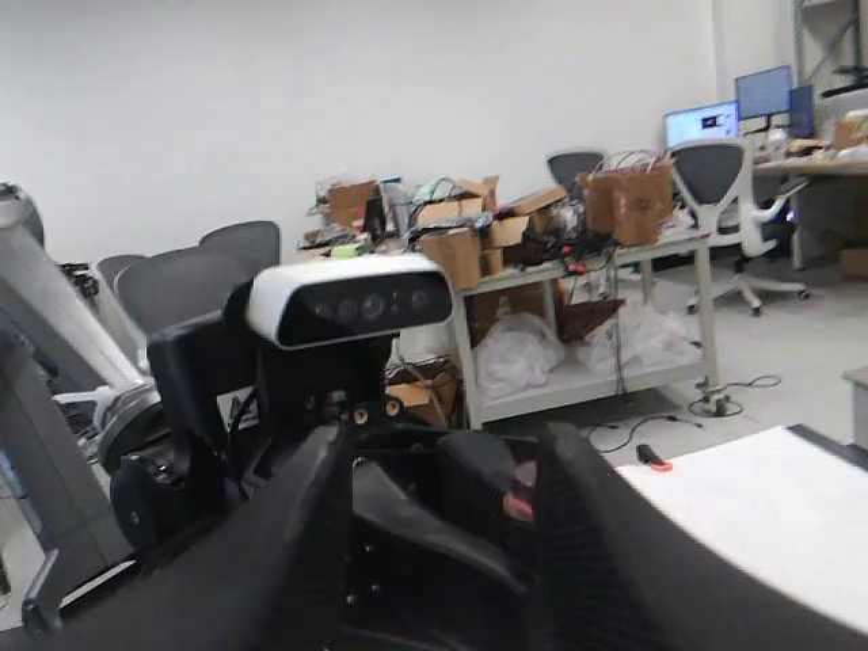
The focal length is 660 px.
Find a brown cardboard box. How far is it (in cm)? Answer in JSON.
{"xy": [456, 250], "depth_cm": 212.0}
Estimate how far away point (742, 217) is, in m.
3.07
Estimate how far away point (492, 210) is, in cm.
240.9
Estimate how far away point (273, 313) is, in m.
0.19
